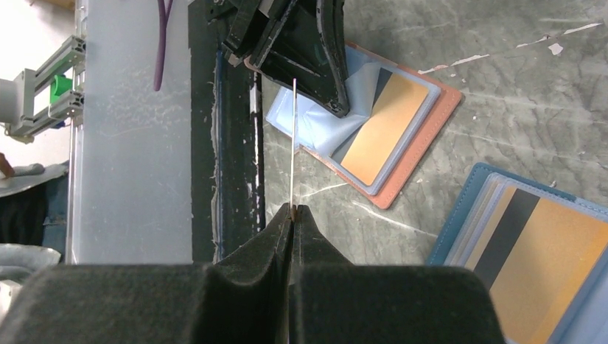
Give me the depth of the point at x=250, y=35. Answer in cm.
22.5 centimetres
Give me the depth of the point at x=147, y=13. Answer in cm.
52.5 centimetres
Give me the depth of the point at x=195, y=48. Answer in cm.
42.8 centimetres
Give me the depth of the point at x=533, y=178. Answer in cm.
20.1 centimetres
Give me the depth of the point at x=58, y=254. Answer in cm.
89.5 centimetres
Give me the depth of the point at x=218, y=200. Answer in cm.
37.8 centimetres
